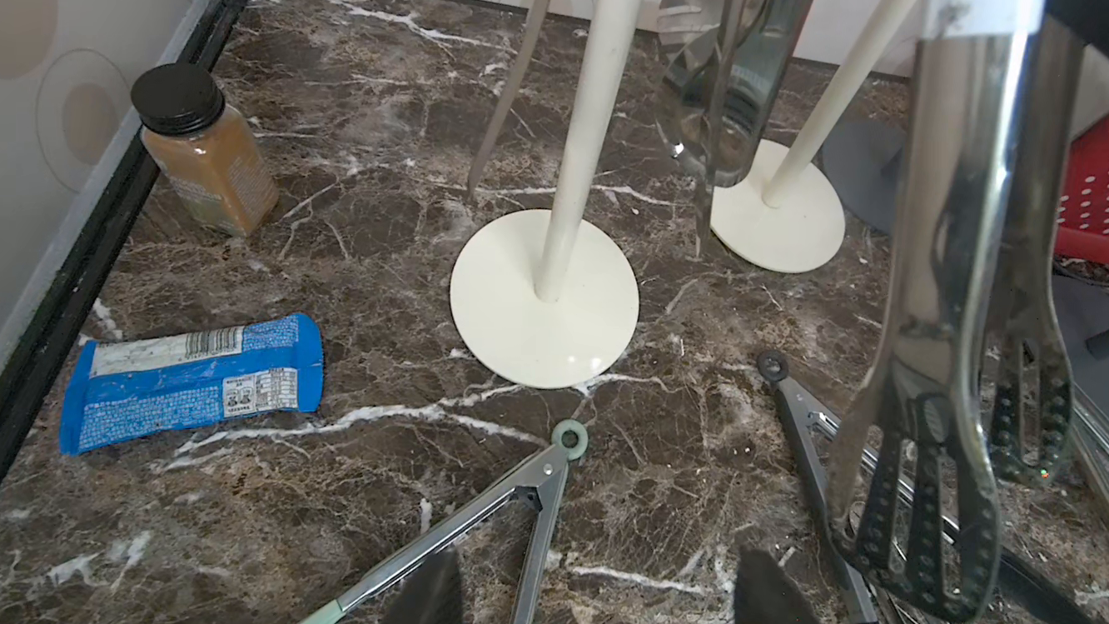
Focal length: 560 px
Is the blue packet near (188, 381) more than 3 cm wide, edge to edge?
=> yes
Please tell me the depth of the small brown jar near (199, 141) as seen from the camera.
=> 32.5 cm
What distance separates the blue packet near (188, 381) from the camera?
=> 32.8 cm
